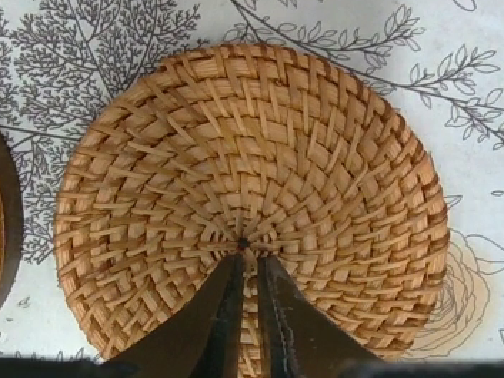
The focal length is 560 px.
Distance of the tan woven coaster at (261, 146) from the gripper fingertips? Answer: Around 3.3 cm to the tan woven coaster at (261, 146).
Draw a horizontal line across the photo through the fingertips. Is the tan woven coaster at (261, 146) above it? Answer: Yes.
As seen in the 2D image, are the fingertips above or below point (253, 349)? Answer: The fingertips appear above point (253, 349) in the 2D image.
